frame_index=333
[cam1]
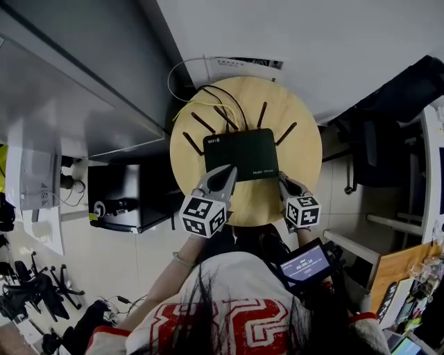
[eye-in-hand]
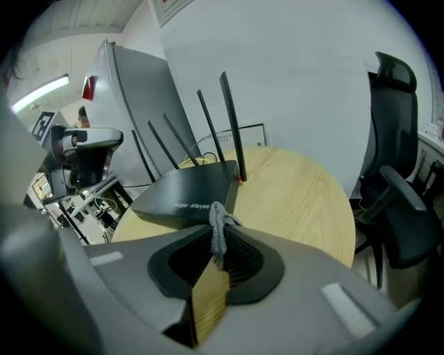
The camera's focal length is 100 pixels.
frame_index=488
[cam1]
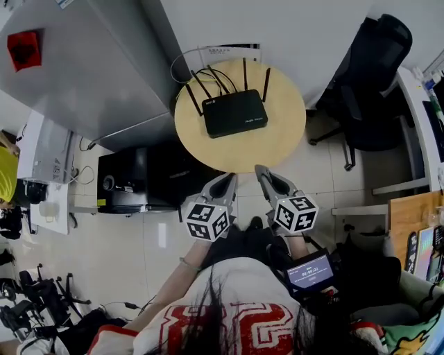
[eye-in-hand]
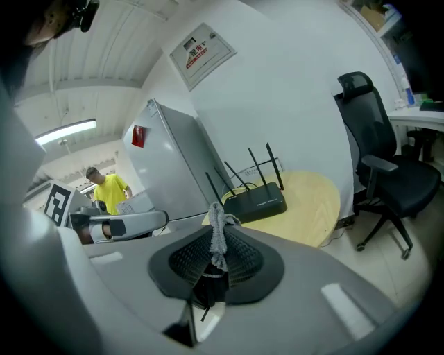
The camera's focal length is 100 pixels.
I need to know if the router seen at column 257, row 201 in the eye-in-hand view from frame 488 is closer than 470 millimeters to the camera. Yes
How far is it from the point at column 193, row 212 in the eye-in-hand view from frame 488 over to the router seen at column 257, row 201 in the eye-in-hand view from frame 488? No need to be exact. Around 477 millimeters
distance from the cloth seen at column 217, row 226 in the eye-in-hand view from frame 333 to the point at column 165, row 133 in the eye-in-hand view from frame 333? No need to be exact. Around 630 millimeters
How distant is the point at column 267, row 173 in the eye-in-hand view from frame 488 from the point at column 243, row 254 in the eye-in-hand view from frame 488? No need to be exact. Around 671 millimeters
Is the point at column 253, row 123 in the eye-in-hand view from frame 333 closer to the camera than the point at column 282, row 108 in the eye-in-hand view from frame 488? Yes
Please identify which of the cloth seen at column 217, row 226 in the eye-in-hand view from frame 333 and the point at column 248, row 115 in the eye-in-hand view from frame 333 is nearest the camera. The cloth seen at column 217, row 226 in the eye-in-hand view from frame 333
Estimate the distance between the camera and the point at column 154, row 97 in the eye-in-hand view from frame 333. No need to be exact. Around 456 millimeters
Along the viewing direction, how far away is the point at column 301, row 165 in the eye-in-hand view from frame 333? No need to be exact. Around 220 millimeters
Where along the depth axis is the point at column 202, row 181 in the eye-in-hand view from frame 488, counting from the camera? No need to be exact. Around 718 millimeters
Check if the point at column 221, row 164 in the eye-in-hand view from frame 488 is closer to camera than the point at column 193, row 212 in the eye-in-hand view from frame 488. No
